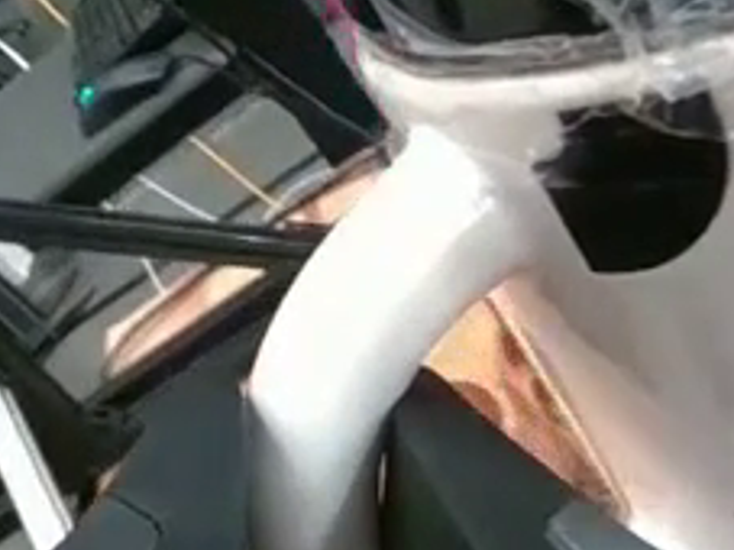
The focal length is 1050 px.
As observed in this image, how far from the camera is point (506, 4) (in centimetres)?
8.7

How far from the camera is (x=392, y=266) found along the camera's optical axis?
0.311 feet

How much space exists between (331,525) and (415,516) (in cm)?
1.4

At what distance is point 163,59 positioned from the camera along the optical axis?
101.9 centimetres

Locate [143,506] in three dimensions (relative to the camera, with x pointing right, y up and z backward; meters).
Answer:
(-0.016, -0.016, -0.072)

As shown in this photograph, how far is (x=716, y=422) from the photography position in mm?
107

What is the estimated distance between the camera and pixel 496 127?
9.0 cm

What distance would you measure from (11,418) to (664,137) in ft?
1.930

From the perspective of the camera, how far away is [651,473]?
11.9 centimetres

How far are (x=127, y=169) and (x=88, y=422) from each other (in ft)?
1.406

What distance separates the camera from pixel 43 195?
1024mm

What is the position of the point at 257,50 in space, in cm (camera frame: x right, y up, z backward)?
(-11.0, 22.2, -102.3)

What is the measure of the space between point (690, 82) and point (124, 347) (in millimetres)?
717

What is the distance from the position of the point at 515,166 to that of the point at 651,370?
2.7 cm

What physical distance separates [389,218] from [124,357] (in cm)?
68.5

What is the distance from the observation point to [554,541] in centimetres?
7.2

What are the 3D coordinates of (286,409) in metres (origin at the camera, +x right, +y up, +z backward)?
(-0.007, -0.012, -0.094)

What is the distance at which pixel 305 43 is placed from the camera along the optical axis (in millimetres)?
1033
